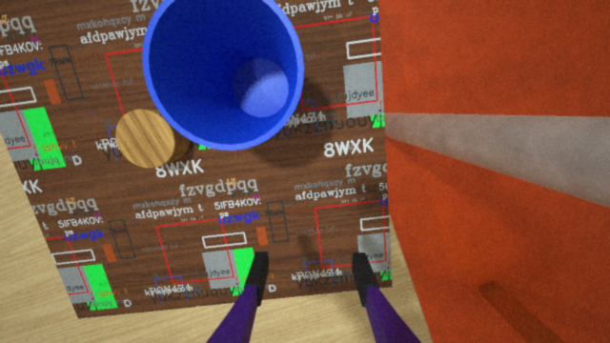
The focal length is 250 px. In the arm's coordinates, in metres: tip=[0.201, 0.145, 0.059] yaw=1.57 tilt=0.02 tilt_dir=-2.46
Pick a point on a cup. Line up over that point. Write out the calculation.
Cup: pixel (223, 70)
Spot straight below the gripper: (309, 204)
Error right in the image: about -0.069 m
Error up in the image: about 0.121 m
Image right, in the arm's axes = (cos(yaw), sin(yaw)) = (cos(1.57), sin(1.57)) = (0.001, 1.000)
Image up, in the arm's axes = (-sin(yaw), cos(yaw)) = (-1.000, 0.001)
Move = error right * image right + error up * image up = -0.069 * (0.001, 1.000) + 0.121 * (-1.000, 0.001) = (-0.121, -0.069) m
New position = tip + move = (0.201, 0.145) + (-0.121, -0.069) = (0.080, 0.076) m
Distance to move = sqrt((-0.121)^2 + (-0.069)^2) = 0.139 m
Lined up to begin with (within 0.02 m)? 0.139 >= 0.02, so no
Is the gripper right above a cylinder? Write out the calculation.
Cylinder: pixel (149, 139)
Spot straight below the gripper: (309, 204)
Error right in the image: about -0.135 m
Error up in the image: about 0.066 m
Image right, in the arm's axes = (cos(yaw), sin(yaw)) = (cos(1.57), sin(1.57)) = (0.001, 1.000)
Image up, in the arm's axes = (-sin(yaw), cos(yaw)) = (-1.000, 0.001)
Move = error right * image right + error up * image up = -0.135 * (0.001, 1.000) + 0.066 * (-1.000, 0.001) = (-0.066, -0.135) m
New position = tip + move = (0.201, 0.145) + (-0.066, -0.135) = (0.135, 0.010) m
Distance to move = sqrt((-0.066)^2 + (-0.135)^2) = 0.150 m
Lined up (within 0.02 m)? 0.150 >= 0.02, so no
